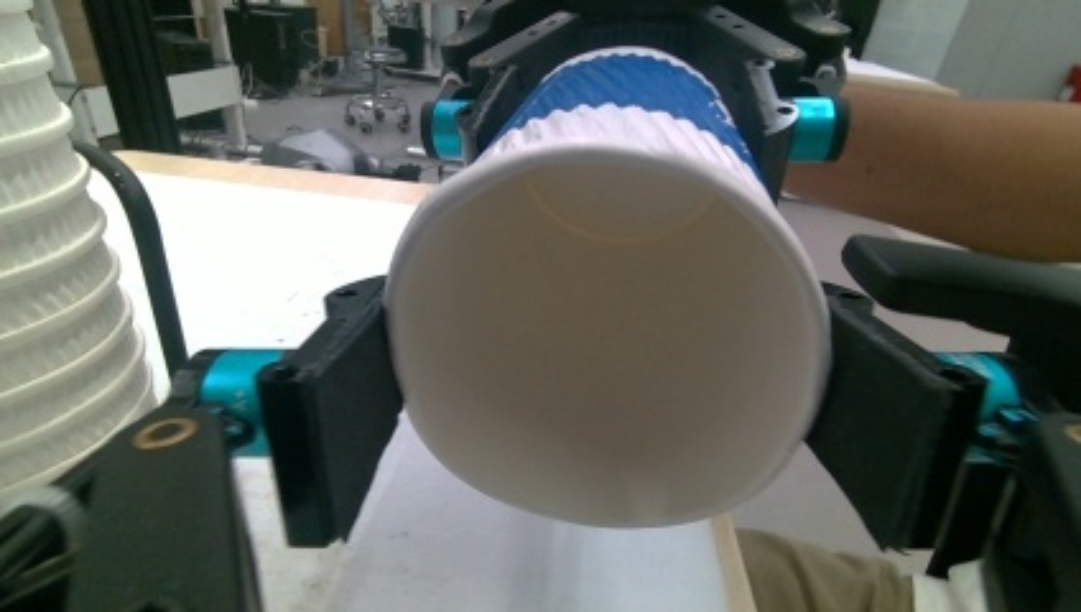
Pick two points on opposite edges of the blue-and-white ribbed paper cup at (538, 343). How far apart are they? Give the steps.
Real span ≈ 6.4 cm
Endpoints: (408, 415), (778, 214)
Span in pixels = √((778 - 408)² + (415 - 214)²) = 421 px
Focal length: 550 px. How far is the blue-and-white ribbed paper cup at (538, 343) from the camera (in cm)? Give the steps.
Distance = focal length × real span / span in pixels = 550 × 6.4 / 421 = 8.4 cm
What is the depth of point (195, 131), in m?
2.467
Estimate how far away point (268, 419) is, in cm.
7.0
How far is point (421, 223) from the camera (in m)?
0.080
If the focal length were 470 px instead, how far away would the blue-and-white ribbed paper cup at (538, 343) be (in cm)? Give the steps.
Distance = focal length × real span / span in pixels = 470 × 6.4 / 421 = 7.1 cm
